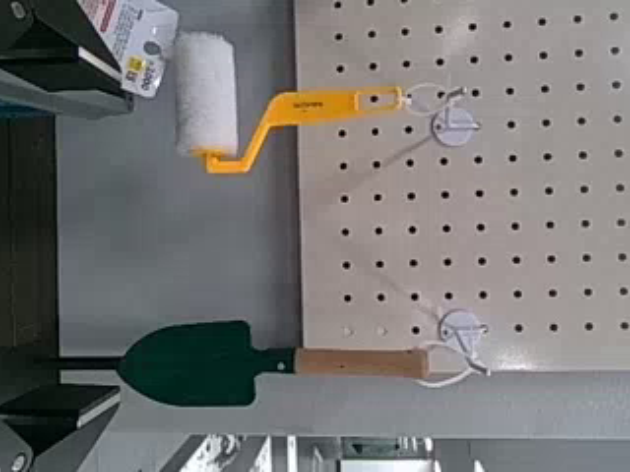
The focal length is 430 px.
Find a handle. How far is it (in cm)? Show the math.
Pixel: (315, 360)
Edges: (296, 362), (427, 364)
Span in the image = sqrt((427 - 296)^2 + (364 - 362)^2) = 131 px
Actual span: about 8.8 cm
Depth = focal length * actual span / span in the image = 430 * 8.8 / 131 = 28.9 cm
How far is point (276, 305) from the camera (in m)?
0.412
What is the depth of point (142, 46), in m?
0.291
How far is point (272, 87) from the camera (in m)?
0.412
